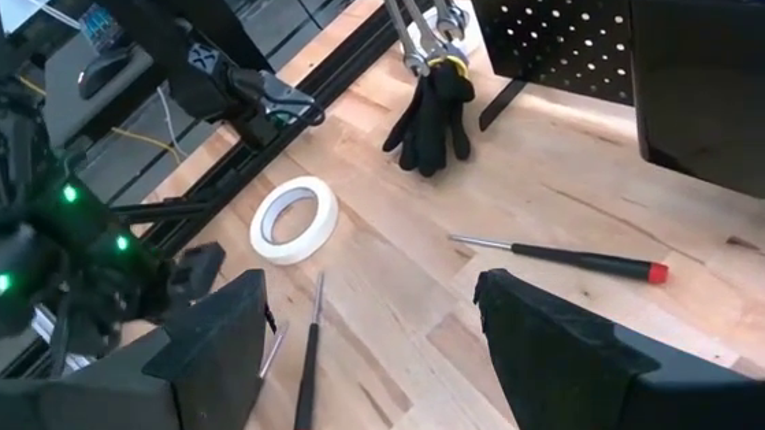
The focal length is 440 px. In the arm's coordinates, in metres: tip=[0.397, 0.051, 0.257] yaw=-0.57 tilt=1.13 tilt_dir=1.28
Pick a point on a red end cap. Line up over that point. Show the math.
Red end cap: pixel (657, 269)
Where the gripper would land: below the picture
Error right in the picture ≈ 0.100 m
Error up in the picture ≈ 0.111 m
Picture right, in the arm's axes = (cos(yaw), sin(yaw)) = (cos(-0.57), sin(-0.57)) = (0.842, -0.540)
Picture up, in the arm's axes = (-sin(yaw), cos(yaw)) = (0.540, 0.842)
Move = error right × picture right + error up × picture up = 0.100 × (0.842, -0.540) + 0.111 × (0.540, 0.842) = (0.144, 0.039) m
Target = tip + move = (0.397, 0.051) + (0.144, 0.039) = (0.541, 0.090) m
Distance to move = √(0.144² + 0.039²) = 0.149 m
Already lined up (within 0.02 m)? 0.149 ≥ 0.02, so no
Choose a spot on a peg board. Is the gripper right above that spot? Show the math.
Peg board: pixel (550, 4)
Where the gripper would land: below the picture
Error right in the picture ≈ 0.107 m
Error up in the picture ≈ 0.312 m
Picture right, in the arm's axes = (cos(yaw), sin(yaw)) = (cos(-0.57), sin(-0.57)) = (0.842, -0.540)
Picture up, in the arm's axes = (-sin(yaw), cos(yaw)) = (0.540, 0.842)
Move = error right × picture right + error up × picture up = 0.107 × (0.842, -0.540) + 0.312 × (0.540, 0.842) = (0.259, 0.205) m
Target = tip + move = (0.397, 0.051) + (0.259, 0.205) = (0.656, 0.256) m
Distance to move = √(0.259² + 0.205²) = 0.330 m
Lined up (within 0.02 m)? 0.330 ≥ 0.02, so no
